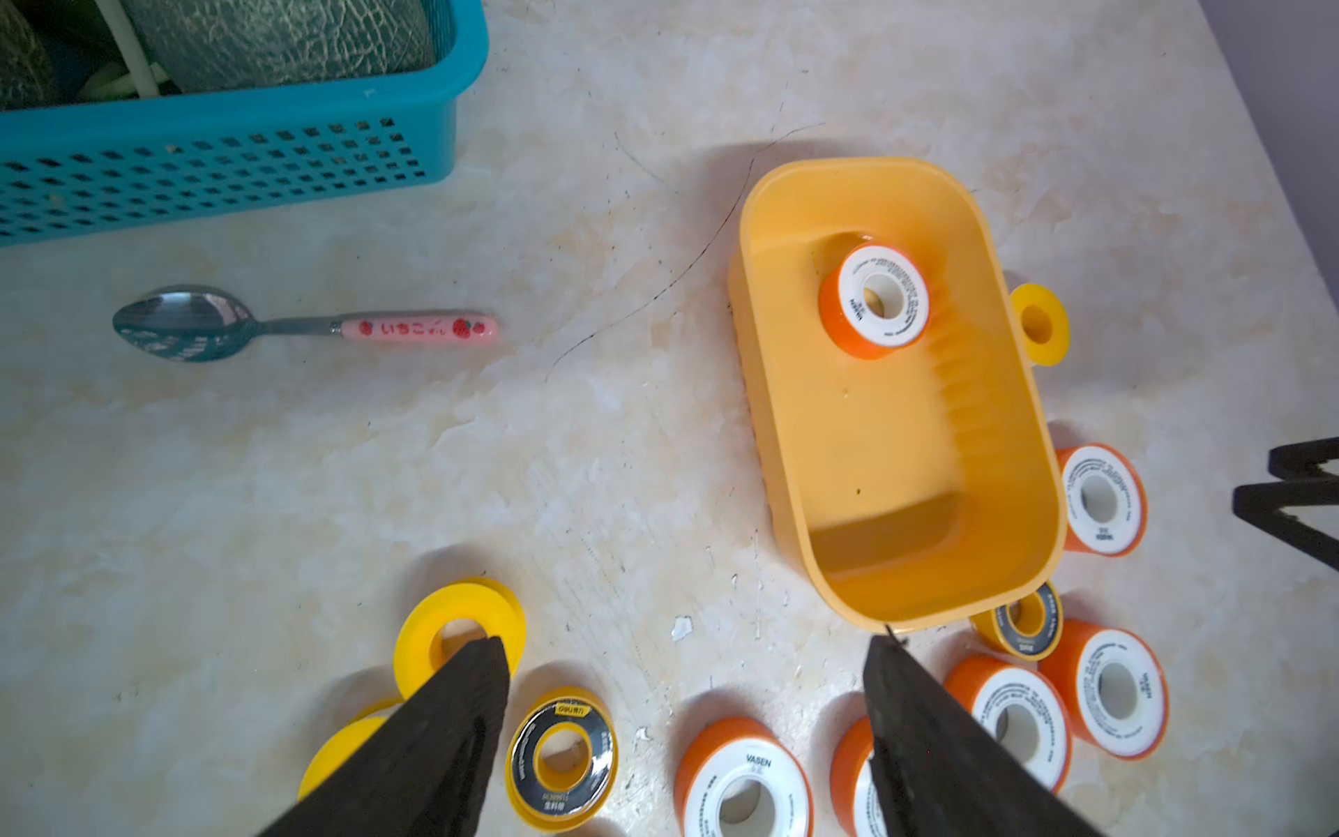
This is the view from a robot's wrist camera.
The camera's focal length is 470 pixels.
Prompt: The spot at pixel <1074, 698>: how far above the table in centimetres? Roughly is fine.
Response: Approximately 2 centimeters.

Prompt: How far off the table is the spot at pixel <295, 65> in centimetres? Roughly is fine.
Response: Approximately 9 centimeters.

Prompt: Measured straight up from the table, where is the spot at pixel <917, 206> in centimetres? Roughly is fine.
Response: Approximately 4 centimeters.

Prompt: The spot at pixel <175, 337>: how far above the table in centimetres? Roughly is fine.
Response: Approximately 2 centimeters.

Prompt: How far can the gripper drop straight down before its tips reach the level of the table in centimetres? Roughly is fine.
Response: Approximately 18 centimeters.

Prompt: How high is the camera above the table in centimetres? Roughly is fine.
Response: Approximately 28 centimeters.

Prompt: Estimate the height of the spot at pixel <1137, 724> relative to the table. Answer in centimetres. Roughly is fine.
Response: Approximately 2 centimeters.

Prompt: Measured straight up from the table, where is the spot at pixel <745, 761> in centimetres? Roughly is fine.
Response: Approximately 2 centimeters.

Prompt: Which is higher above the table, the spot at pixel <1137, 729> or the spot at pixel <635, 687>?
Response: The spot at pixel <1137, 729>.

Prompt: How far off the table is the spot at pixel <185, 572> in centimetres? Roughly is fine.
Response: Approximately 0 centimeters.

